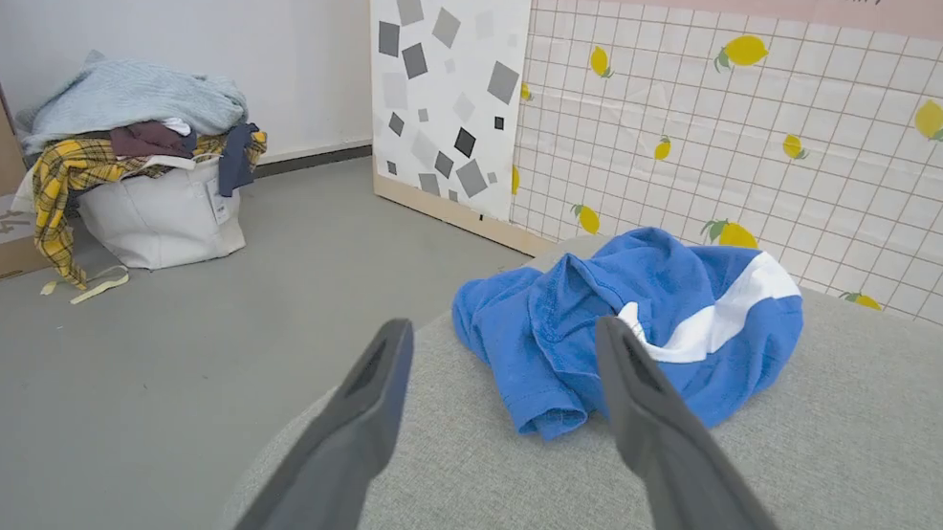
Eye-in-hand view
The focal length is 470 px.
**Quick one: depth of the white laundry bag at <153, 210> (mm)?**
1035 millimeters

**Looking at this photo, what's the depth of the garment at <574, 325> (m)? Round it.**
0.32 meters

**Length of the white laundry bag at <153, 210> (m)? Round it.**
0.34 meters

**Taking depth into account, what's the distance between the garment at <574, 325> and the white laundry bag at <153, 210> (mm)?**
1096 millimeters

